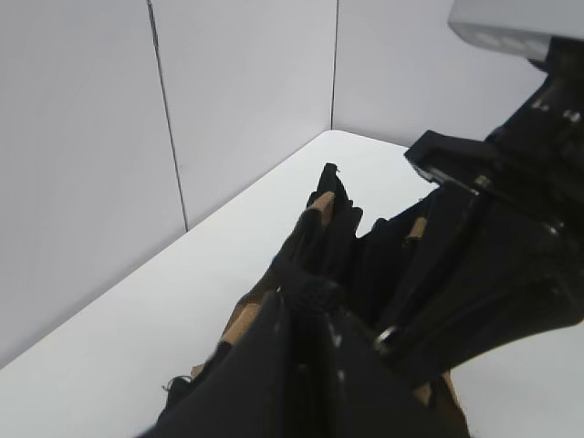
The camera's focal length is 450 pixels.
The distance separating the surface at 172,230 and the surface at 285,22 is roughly 351 mm.
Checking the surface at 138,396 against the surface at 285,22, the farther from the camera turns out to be the surface at 285,22.
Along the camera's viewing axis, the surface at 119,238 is 535 mm out.
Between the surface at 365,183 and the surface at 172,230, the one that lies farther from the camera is the surface at 365,183.
